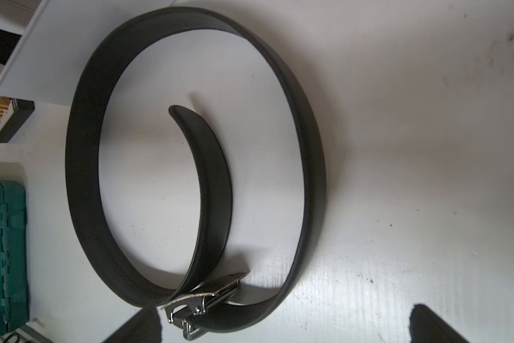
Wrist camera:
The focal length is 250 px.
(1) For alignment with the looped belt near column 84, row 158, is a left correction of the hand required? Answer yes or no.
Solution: yes
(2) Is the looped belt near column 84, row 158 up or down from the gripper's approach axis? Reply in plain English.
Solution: It's down.
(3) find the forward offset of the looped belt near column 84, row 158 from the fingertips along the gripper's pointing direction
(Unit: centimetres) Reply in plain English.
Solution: 22.0 centimeters ahead.
